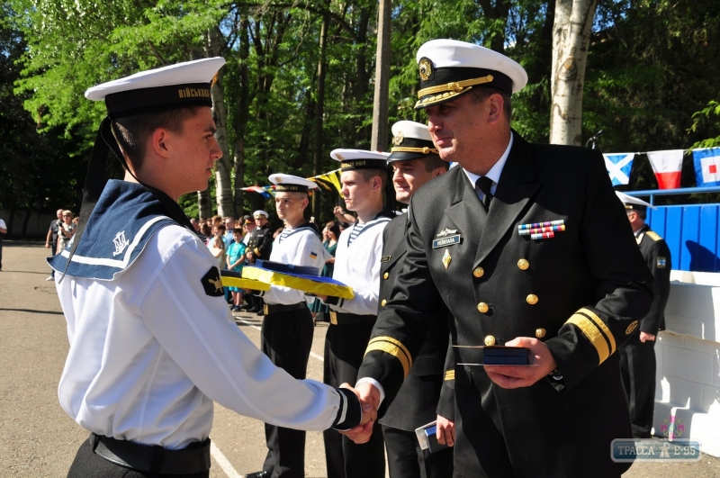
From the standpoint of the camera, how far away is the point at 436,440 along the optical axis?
2.89 metres

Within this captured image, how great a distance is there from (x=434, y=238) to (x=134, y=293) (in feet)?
4.14

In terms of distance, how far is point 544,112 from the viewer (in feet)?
52.6

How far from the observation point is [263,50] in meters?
25.5

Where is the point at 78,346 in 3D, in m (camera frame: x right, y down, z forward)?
(-0.81, 0.31, 1.90)

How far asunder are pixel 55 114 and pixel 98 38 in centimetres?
353

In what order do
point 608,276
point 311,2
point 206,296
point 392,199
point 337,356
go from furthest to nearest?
point 311,2 → point 392,199 → point 337,356 → point 608,276 → point 206,296

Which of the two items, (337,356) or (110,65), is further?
(110,65)

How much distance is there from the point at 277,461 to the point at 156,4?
16702 millimetres

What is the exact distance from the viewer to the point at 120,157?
82.8 inches

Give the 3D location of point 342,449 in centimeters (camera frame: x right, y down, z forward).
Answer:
(-12, 141, 442)

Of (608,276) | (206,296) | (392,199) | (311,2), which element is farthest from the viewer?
(311,2)

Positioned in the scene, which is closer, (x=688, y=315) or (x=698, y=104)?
(x=688, y=315)

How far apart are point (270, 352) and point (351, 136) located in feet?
80.1

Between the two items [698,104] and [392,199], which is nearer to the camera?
[392,199]

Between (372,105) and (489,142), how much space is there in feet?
63.5

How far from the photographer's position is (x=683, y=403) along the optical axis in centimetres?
609

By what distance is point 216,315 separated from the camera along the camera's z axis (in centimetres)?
185

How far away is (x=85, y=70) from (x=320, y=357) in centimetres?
1432

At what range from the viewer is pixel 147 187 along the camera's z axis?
1971 mm

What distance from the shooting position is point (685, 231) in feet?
25.2

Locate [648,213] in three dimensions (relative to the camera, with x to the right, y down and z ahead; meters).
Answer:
(3.65, -0.32, 8.37)

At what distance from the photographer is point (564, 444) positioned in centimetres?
221
